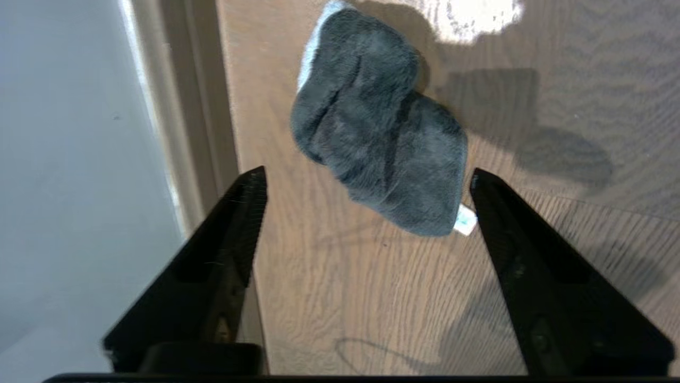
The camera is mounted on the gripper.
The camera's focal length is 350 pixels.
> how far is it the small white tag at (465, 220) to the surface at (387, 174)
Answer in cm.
about 9.4 cm
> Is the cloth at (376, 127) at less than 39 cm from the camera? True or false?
true
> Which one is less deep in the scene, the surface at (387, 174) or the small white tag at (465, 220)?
the surface at (387, 174)
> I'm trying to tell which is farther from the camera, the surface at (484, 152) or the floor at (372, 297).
the floor at (372, 297)
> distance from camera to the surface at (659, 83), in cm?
about 19.1 cm
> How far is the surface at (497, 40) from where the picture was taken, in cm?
about 20.9 cm
